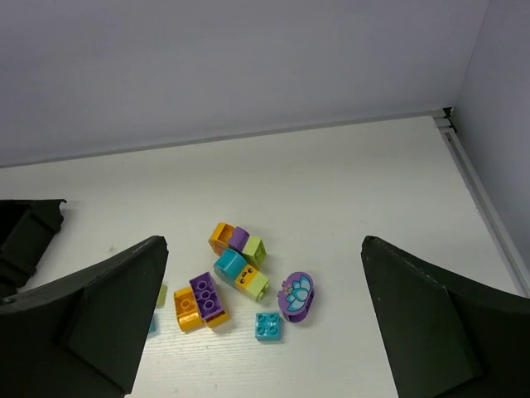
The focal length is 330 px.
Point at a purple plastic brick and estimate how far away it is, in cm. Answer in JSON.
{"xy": [203, 285], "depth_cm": 47.1}
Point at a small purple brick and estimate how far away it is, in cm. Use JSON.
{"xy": [238, 240], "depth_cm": 47.7}
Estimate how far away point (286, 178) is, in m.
0.613
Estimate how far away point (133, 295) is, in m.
0.114
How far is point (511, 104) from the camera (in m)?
0.486
